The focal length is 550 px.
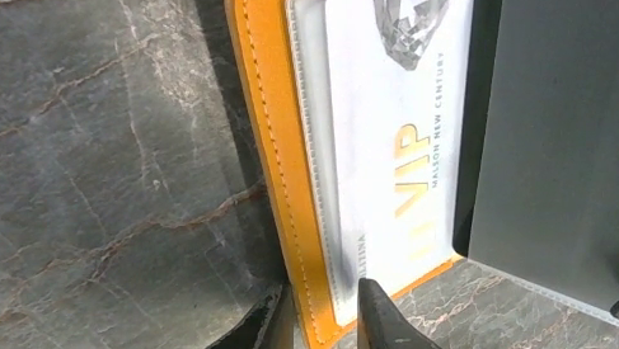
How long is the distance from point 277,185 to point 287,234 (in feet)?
0.044

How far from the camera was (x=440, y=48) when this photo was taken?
5.22 inches

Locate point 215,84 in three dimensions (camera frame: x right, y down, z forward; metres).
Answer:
(-0.020, -0.019, 0.119)

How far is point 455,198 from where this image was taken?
0.515ft

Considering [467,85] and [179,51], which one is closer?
[179,51]

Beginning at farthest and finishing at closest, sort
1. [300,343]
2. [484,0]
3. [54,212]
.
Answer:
[300,343] > [484,0] > [54,212]

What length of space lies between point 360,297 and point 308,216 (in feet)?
0.076

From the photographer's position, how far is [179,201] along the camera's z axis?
125 mm

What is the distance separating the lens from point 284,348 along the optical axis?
0.117 metres

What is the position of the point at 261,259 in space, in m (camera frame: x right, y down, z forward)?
(-0.012, 0.022, 0.142)

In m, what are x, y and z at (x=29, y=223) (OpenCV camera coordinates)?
(-0.056, 0.010, 0.111)

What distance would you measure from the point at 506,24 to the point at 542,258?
0.063m

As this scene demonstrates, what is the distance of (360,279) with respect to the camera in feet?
0.471

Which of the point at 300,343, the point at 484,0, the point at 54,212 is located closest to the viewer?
the point at 54,212

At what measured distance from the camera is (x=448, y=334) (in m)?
0.198

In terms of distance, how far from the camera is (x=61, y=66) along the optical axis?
104 millimetres

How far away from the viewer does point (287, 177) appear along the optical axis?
126 mm

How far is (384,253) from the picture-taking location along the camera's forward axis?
151 millimetres

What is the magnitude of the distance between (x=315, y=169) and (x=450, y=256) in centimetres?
6.3

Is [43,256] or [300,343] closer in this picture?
[43,256]

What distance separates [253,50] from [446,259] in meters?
0.092

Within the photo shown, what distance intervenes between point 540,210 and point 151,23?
10.6cm

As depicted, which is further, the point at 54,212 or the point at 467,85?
the point at 467,85
